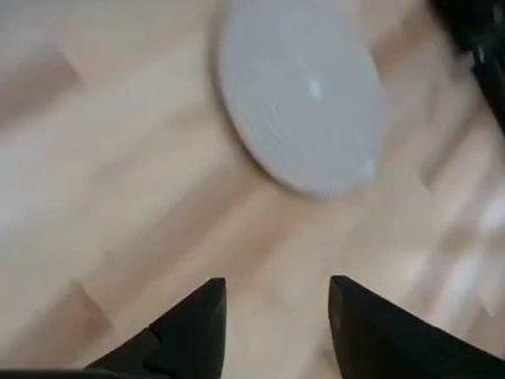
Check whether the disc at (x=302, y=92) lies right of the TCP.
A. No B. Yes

B

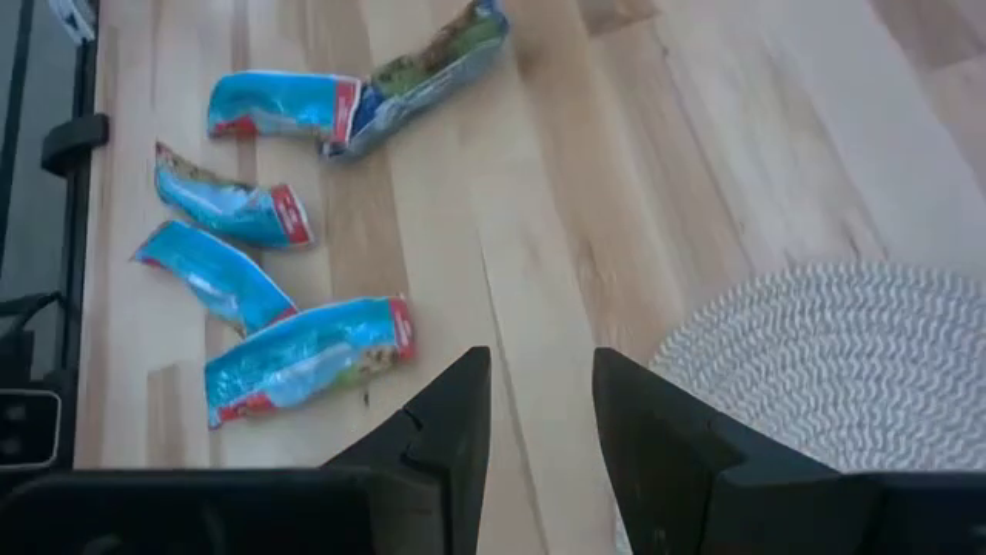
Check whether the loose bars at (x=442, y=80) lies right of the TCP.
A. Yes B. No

B

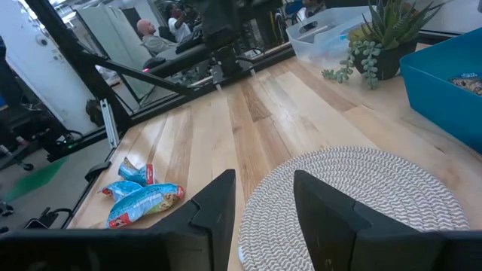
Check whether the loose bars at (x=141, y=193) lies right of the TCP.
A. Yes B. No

B

